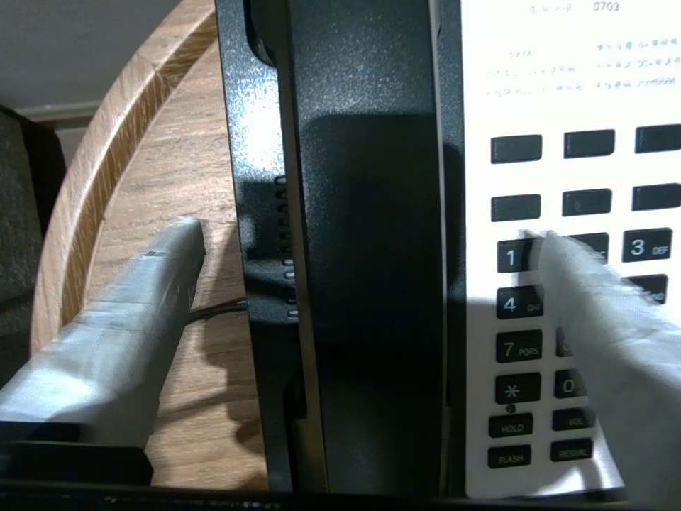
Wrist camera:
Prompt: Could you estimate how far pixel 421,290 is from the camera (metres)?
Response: Close to 0.111 metres.

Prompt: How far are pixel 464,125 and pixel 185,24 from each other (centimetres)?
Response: The distance is about 11.1 centimetres.

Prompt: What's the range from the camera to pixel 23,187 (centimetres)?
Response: Maybe 60.4 centimetres.

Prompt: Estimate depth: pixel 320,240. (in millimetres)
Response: 111 millimetres, roughly.

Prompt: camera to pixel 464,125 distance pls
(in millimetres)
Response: Close to 133 millimetres.

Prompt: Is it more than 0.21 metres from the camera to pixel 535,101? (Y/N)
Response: N

